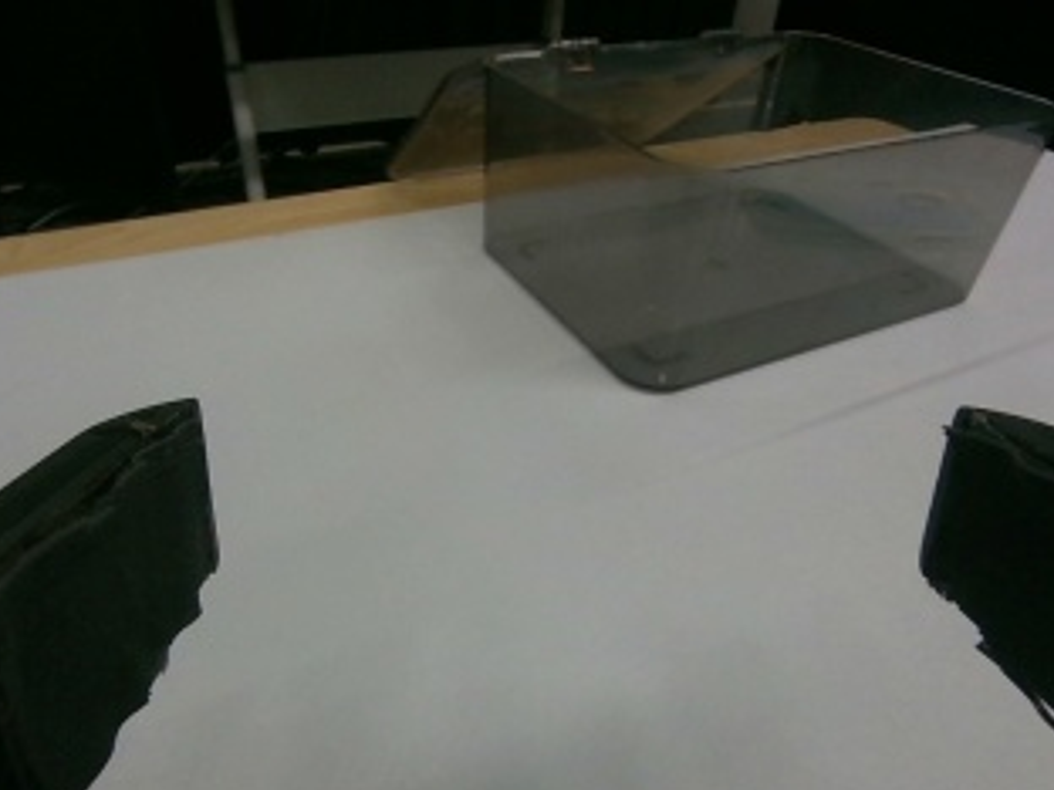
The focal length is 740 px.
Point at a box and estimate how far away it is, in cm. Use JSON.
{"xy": [755, 190], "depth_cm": 26.5}
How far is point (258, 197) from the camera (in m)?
1.687
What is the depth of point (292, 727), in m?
0.195
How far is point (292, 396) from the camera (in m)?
0.304
